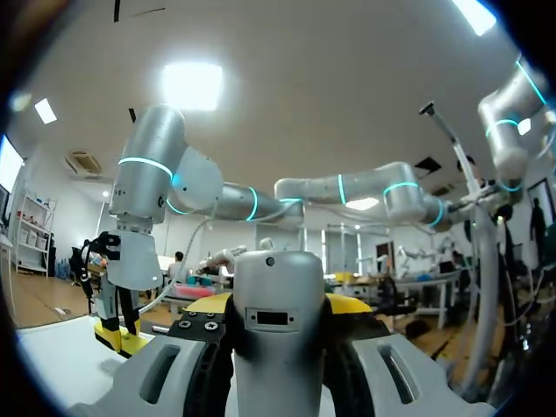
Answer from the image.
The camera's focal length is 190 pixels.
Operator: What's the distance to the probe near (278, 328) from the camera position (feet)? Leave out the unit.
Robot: 0.2
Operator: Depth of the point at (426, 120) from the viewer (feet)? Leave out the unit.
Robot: 5.3
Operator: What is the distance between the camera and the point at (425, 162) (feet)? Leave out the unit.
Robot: 7.8
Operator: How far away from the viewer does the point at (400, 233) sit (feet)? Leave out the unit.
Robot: 14.8
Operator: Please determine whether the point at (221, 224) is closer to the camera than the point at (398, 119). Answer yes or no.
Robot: no
